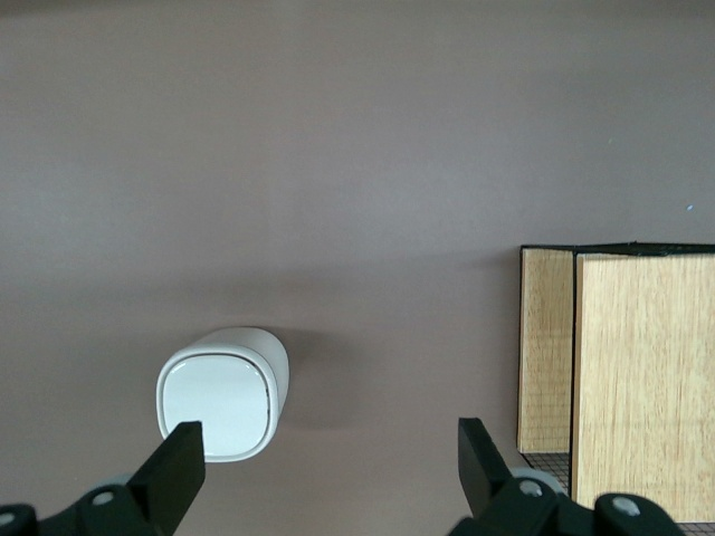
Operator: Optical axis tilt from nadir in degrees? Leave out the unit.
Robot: 5
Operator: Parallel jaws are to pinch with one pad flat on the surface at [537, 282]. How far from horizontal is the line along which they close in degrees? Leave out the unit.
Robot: 83
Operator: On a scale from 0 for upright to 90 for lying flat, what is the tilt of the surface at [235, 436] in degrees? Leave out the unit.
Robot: 88
